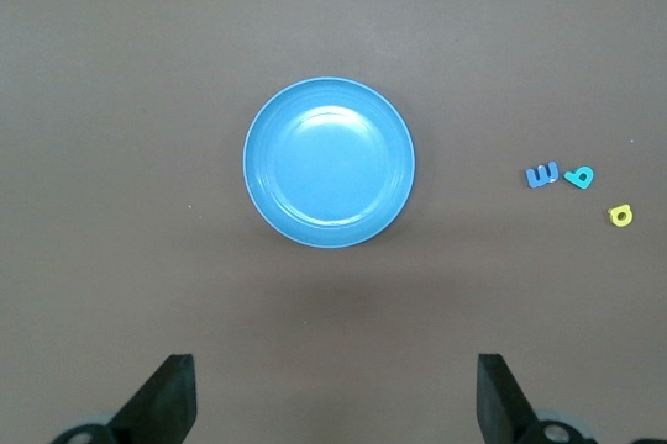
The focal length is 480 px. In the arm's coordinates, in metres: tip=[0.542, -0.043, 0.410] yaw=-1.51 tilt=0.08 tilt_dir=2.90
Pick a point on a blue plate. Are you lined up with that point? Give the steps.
Blue plate: at (327, 148)
Spot straight below the gripper: (367, 181)
Offset right in the picture: about -0.046 m
Offset up in the picture: about 0.040 m
Picture right, in the arm's axes = (cos(yaw), sin(yaw)) = (cos(-1.51), sin(-1.51)) = (0.061, -0.998)
Picture up, in the arm's axes = (-sin(yaw), cos(yaw)) = (0.998, 0.061)
Move = offset right * picture right + offset up * picture up = -0.046 * (0.061, -0.998) + 0.040 * (0.998, 0.061) = (0.037, 0.048) m
Goal = tip + move = (0.542, -0.043) + (0.037, 0.048) = (0.579, 0.005) m
Length of the move = sqrt(0.037^2 + 0.048^2) = 0.061 m
Lined up (within 0.02 m)? 0.061 >= 0.02, so no
